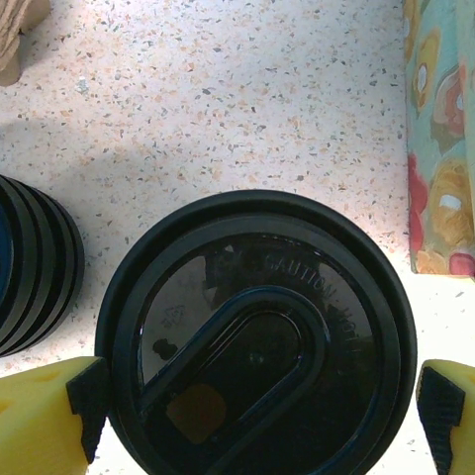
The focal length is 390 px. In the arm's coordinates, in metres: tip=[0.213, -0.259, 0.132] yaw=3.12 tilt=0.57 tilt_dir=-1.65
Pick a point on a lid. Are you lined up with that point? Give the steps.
Lid: pixel (256, 335)
Spot straight below the gripper: (260, 378)
Offset right in the image ≈ -0.001 m
Offset up in the image ≈ 0.010 m
Image right, in the arm's axes = (cos(yaw), sin(yaw)) = (cos(3.12), sin(3.12)) = (-1.000, 0.022)
Image up, in the arm's axes = (-sin(yaw), cos(yaw)) = (-0.022, -1.000)
Move = offset right × image right + offset up × image up = -0.001 × (-1.000, 0.022) + 0.010 × (-0.022, -1.000) = (0.001, -0.010) m
Target = tip + move = (0.213, -0.259) + (0.001, -0.010) = (0.214, -0.269) m
Length of the move = √(0.001² + (-0.010)²) = 0.010 m
Lined up (within 0.02 m)? 0.010 < 0.02, so yes
